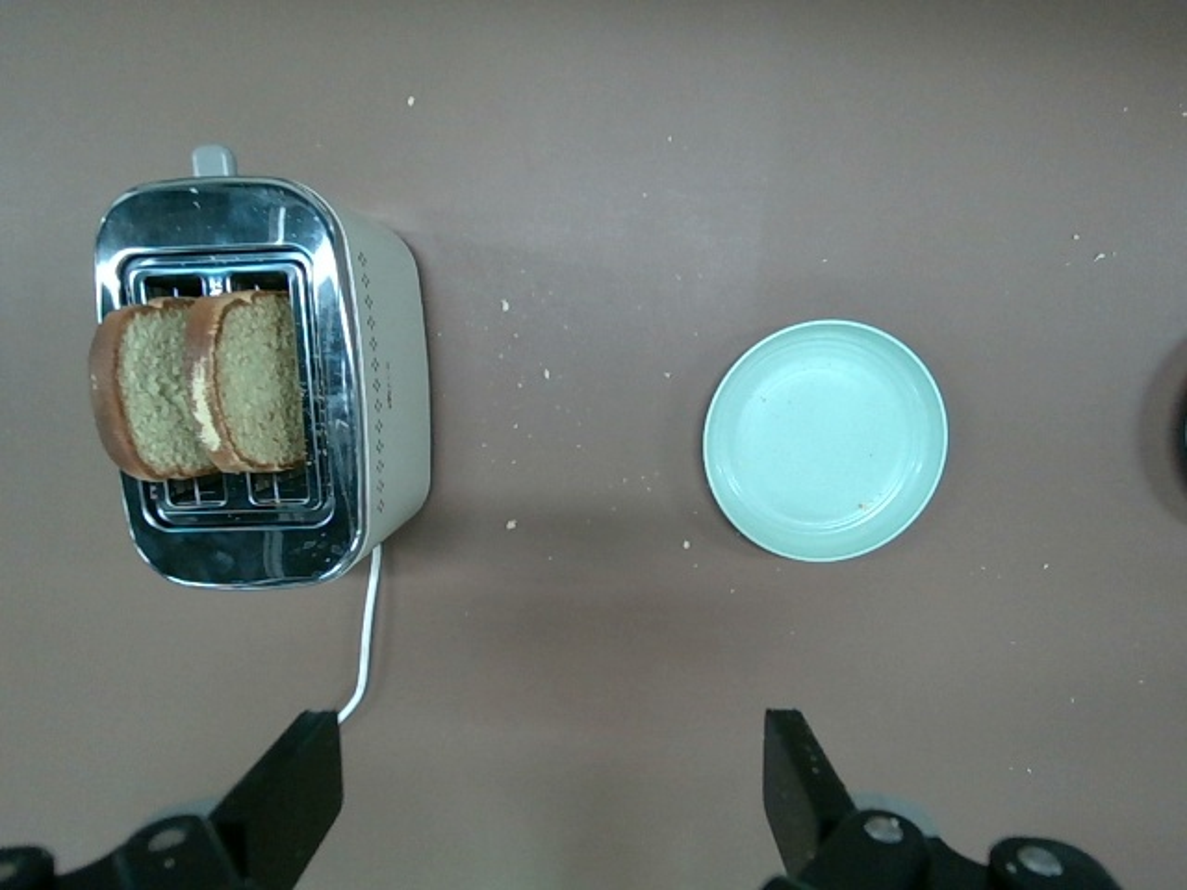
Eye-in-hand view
Operator: is the blue plate thinner than 10in across
(1) Yes (2) No
Robot: 1
Operator: 1in of clearance, enough for the bread slice at pixel (242, 334)?
(1) Yes (2) No
Robot: 2
Operator: Whats the length of the bread slice at pixel (242, 334)
(1) 3.9in (2) 0.8in (3) 2.3in (4) 1.4in
Robot: 1
Operator: In terms of distance to the camera, which is greater: the blue plate or the bread slice at pixel (242, 334)?
(1) the bread slice (2) the blue plate
Robot: 2
